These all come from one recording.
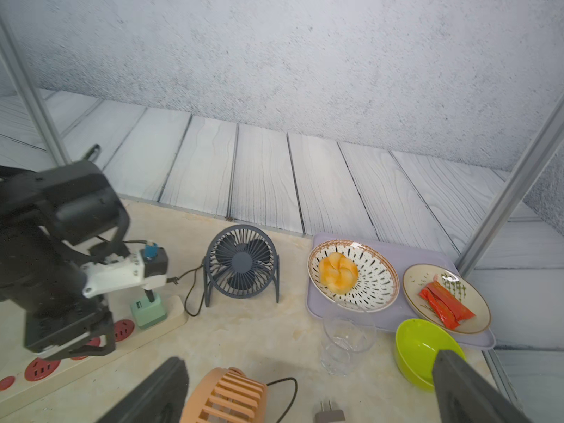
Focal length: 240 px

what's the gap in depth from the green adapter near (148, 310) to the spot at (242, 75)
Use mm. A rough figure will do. 322
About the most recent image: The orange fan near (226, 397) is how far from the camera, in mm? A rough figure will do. 227
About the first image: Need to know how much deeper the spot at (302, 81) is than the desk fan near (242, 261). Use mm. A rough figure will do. 246
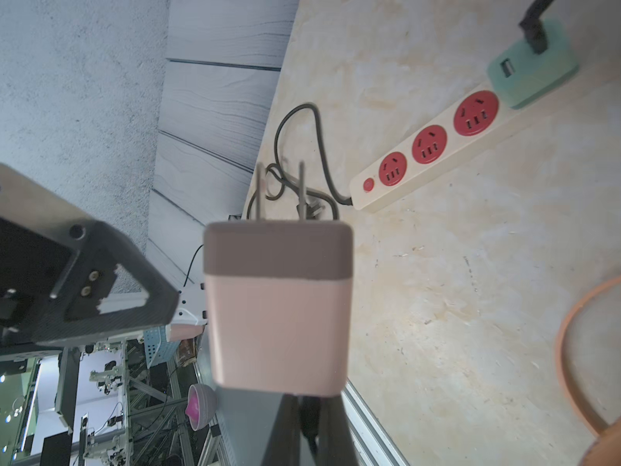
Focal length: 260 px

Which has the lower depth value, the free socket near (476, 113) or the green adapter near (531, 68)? green adapter
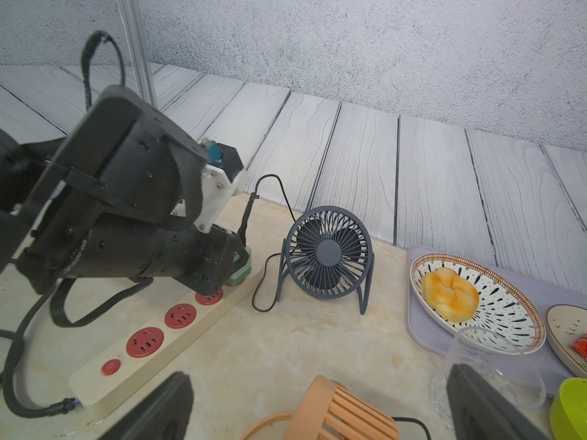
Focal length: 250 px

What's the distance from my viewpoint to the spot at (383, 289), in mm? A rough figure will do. 420
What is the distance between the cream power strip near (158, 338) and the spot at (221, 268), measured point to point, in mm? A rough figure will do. 120
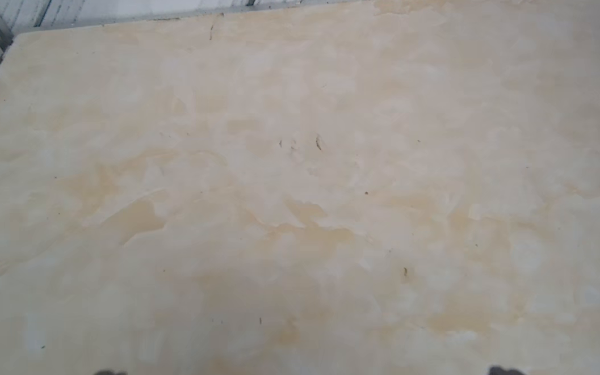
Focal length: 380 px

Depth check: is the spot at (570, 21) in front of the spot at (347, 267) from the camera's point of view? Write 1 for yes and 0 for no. 0
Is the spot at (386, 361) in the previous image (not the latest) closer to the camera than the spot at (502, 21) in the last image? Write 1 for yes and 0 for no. 1
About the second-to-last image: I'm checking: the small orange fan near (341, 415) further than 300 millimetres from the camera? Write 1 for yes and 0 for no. 0
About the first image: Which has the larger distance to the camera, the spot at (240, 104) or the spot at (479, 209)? spot at (240, 104)
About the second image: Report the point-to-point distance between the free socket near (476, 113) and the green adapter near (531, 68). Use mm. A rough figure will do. 63
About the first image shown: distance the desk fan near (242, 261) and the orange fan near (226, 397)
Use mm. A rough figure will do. 221
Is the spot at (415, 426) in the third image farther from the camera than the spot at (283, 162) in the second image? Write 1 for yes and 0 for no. 0
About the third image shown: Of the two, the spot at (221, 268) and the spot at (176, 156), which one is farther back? spot at (221, 268)
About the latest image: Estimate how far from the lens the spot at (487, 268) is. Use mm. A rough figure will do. 225
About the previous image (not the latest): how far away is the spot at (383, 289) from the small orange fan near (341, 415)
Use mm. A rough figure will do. 303
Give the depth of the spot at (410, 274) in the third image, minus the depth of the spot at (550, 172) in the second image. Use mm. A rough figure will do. 156
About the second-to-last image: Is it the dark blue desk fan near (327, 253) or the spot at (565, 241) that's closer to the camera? dark blue desk fan near (327, 253)
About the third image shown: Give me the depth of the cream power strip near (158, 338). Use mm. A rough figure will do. 293
